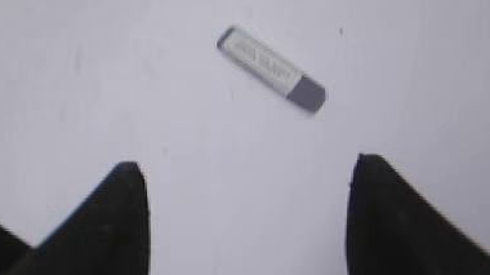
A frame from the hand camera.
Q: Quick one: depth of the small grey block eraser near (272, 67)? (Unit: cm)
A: 33.2 cm.
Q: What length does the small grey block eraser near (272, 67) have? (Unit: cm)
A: 6.6 cm.
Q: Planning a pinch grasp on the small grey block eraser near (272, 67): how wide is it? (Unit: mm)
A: 17 mm.
